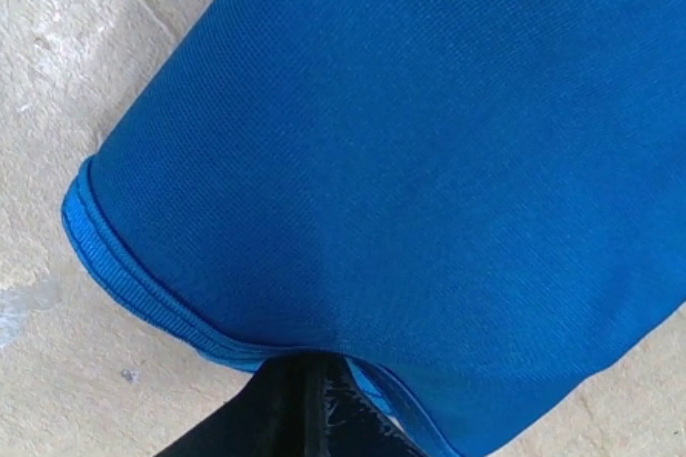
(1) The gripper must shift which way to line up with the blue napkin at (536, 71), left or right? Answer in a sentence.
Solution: I'm going with right.
